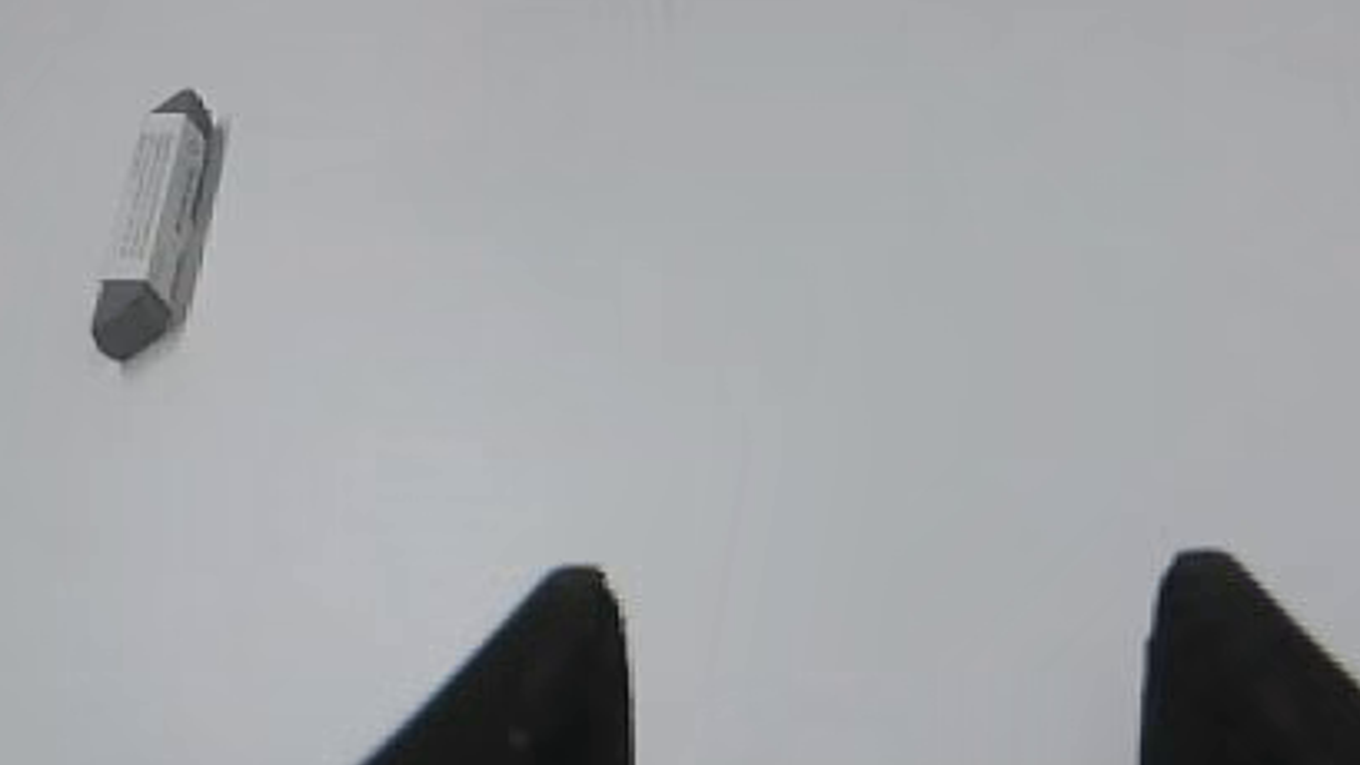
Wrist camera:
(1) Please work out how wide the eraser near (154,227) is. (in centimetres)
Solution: 2.0
